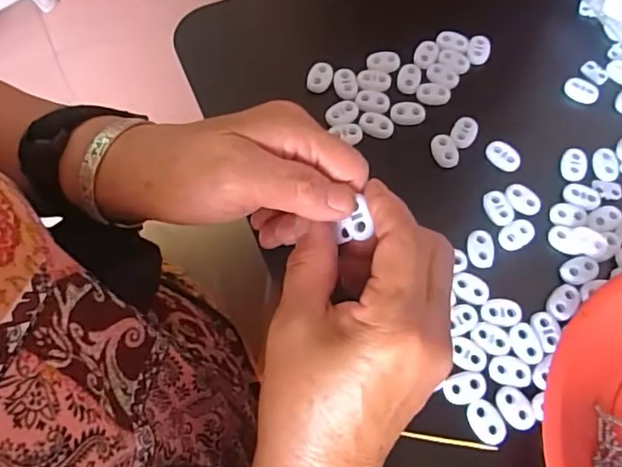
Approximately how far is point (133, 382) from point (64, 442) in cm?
6.4

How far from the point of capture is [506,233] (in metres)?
0.313

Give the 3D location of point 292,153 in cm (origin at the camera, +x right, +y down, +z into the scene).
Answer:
(-0.8, -3.6, 23.8)

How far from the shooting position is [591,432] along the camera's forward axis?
273 mm

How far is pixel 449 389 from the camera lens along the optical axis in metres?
0.282

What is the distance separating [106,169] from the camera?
0.250 meters

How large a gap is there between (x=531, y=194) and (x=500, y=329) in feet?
0.289

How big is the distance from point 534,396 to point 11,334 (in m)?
0.245

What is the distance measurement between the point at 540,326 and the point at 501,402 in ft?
0.156

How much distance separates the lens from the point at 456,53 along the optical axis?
35.9 cm

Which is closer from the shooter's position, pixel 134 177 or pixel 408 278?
pixel 408 278

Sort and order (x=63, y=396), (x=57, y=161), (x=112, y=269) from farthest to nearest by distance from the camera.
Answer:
(x=112, y=269)
(x=57, y=161)
(x=63, y=396)

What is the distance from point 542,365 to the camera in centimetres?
28.5

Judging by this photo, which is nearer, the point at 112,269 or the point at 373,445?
the point at 373,445

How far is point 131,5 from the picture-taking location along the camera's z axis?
1454mm

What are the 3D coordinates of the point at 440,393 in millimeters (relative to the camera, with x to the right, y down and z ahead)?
(69, 84, 280)

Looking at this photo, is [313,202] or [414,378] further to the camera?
[313,202]

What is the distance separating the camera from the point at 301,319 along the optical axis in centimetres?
22.2

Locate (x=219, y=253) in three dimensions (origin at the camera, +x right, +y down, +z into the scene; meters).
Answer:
(-0.082, 0.017, 0.492)

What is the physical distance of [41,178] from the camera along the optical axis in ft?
0.847

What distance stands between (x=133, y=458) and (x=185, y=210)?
10.0cm

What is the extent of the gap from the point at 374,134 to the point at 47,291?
205mm

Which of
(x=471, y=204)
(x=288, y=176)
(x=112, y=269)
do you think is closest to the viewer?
(x=288, y=176)
